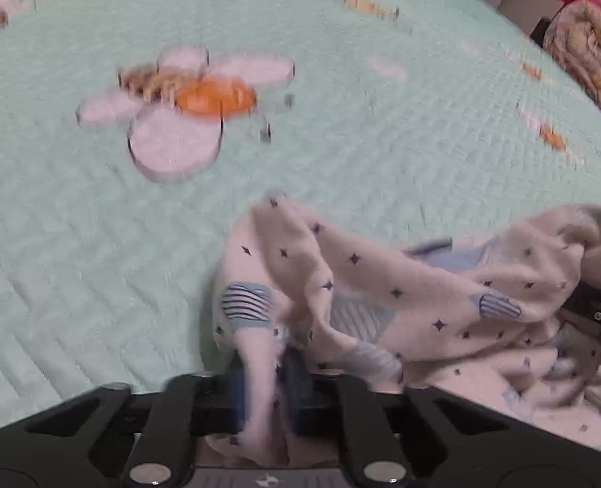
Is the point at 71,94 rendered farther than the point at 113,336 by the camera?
Yes

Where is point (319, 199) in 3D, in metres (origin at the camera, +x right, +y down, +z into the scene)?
(0.012, -0.029, 0.253)

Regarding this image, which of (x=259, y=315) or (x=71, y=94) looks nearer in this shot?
(x=259, y=315)

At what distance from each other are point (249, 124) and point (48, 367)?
0.683 feet

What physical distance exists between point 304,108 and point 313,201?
0.10 m

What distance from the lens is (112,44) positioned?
0.976ft

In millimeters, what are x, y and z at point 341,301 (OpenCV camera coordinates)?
(16, 22, 156)

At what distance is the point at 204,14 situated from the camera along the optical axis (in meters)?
0.38

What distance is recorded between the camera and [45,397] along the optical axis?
0.13m

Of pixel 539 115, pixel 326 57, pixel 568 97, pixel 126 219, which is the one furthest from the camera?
pixel 568 97

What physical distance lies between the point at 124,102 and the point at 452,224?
255 mm

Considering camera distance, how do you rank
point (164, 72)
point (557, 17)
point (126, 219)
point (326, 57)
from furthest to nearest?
point (557, 17) > point (326, 57) > point (164, 72) > point (126, 219)

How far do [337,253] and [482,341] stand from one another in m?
0.07

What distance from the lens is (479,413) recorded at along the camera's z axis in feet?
0.26

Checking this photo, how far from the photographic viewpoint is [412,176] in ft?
0.99

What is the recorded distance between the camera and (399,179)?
0.29m

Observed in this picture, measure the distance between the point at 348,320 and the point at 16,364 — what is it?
0.474 feet

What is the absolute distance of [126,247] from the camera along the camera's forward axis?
18.9cm

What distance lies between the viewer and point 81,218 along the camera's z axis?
190 millimetres

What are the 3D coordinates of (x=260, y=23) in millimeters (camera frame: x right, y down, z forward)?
(-40, -250, 400)

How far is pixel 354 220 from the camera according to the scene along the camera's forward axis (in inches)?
9.90
